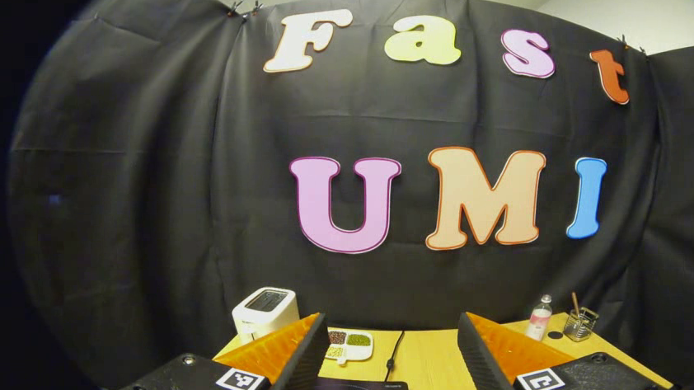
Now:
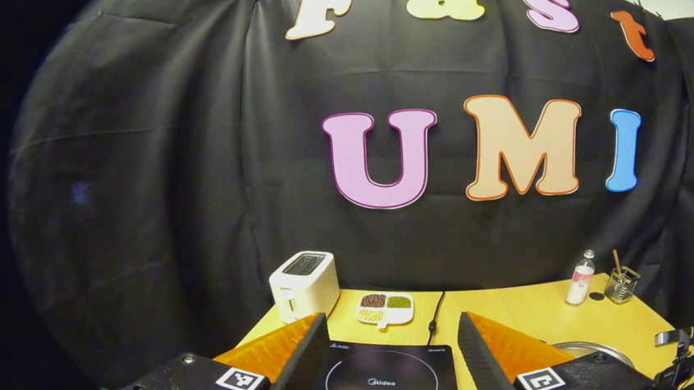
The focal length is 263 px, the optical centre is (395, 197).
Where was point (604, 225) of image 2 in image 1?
[564, 270]
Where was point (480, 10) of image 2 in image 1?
[456, 53]
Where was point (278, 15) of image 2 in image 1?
[260, 42]
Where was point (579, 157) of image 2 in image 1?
[541, 207]
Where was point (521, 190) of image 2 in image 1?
[480, 240]
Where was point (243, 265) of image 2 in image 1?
[207, 294]
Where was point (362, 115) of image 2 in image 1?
[329, 160]
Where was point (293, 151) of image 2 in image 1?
[260, 189]
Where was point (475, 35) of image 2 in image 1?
[449, 80]
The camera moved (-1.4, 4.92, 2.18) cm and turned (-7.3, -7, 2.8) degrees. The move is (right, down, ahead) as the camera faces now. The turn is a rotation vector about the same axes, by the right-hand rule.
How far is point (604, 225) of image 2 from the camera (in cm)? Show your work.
Same point in image 1: (564, 270)
Lens distortion: too large to triangulate
Estimated depth ≈ 64.2 cm
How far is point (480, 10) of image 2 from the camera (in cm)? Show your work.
Same point in image 1: (456, 53)
Lens distortion: too large to triangulate
Estimated depth ≈ 54.7 cm
